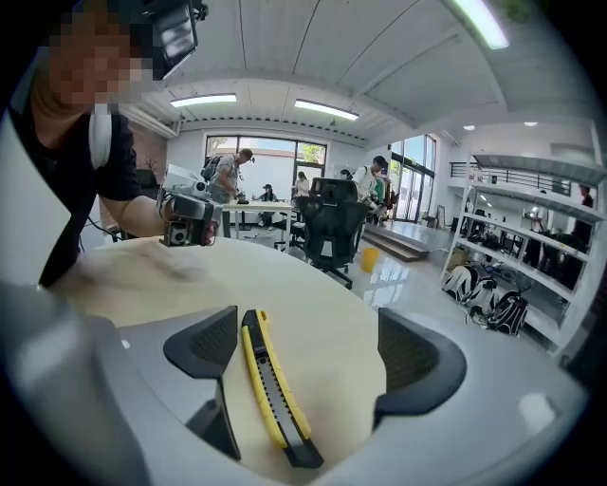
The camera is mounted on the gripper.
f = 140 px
Question: How far away from the viewer does the spot at (346, 117) sit?
Answer: 2.12 meters.

Question: What distance is the black office chair @ (332, 223) from the camera at?
Answer: 1.06 meters.

Question: What's the range from the camera to the yellow bin?
Answer: 1.80 meters.

